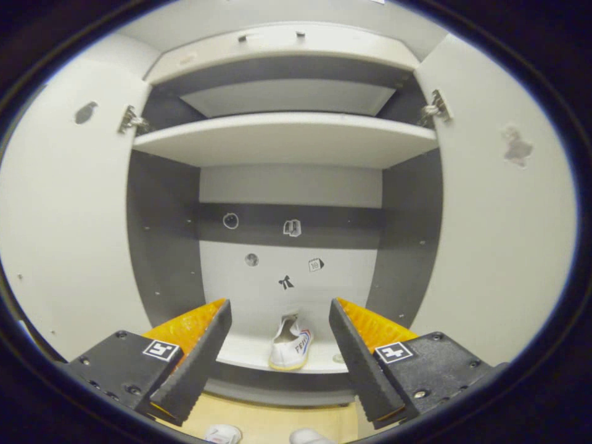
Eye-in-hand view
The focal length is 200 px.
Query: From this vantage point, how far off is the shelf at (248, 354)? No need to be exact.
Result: About 0.30 m from the camera.
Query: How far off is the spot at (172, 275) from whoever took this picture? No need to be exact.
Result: I'd say 0.38 m.
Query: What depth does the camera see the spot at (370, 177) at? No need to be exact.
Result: It's about 0.47 m away.
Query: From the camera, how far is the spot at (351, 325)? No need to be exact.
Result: 0.11 m, roughly.
